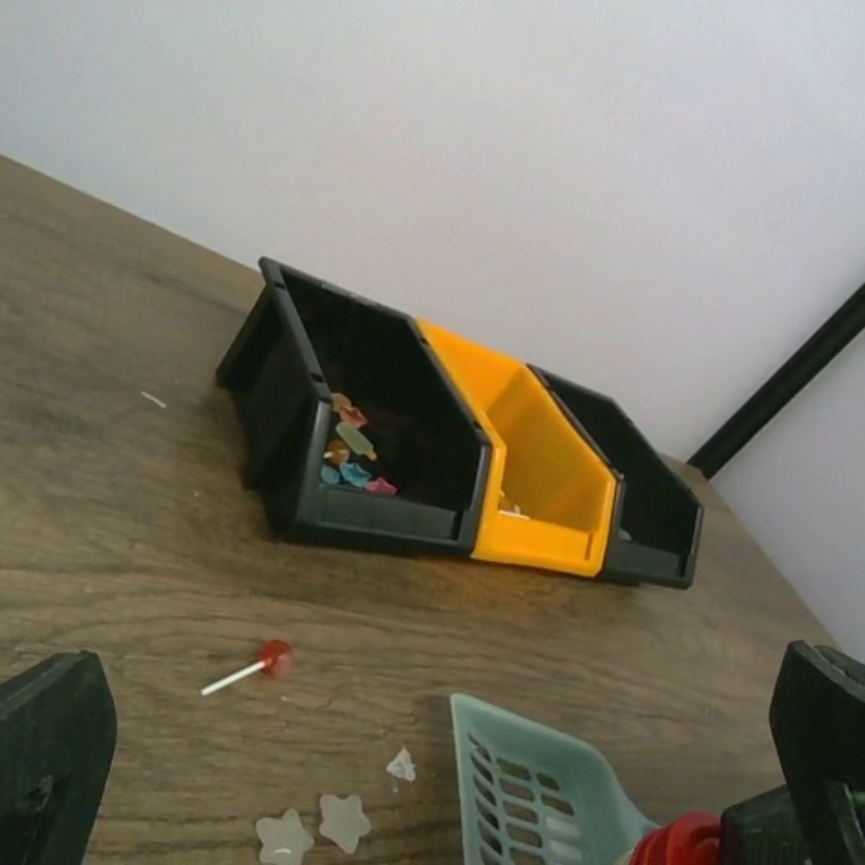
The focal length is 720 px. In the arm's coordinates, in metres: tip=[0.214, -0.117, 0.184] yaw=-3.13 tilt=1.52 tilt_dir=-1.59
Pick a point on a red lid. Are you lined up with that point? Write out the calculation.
Red lid: at (690, 836)
Where the gripper would land, going straight down: below the image
Gap right in the image ≈ 0.113 m
Gap up in the image ≈ 0.047 m
Image right, in the arm's axes = (cos(yaw), sin(yaw)) = (cos(-3.13), sin(-3.13)) = (-1.000, -0.012)
Image up, in the arm's axes = (-sin(yaw), cos(yaw)) = (0.012, -1.000)
Move = gap right × image right + gap up × image up = 0.113 × (-1.000, -0.012) + 0.047 × (0.012, -1.000) = (-0.112, -0.048) m
Target = tip + move = (0.214, -0.117) + (-0.112, -0.048) = (0.102, -0.165) m
Distance to move = √((-0.112)² + (-0.048)²) = 0.122 m
Lined up (within 0.02 m)? 0.122 ≥ 0.02, so no
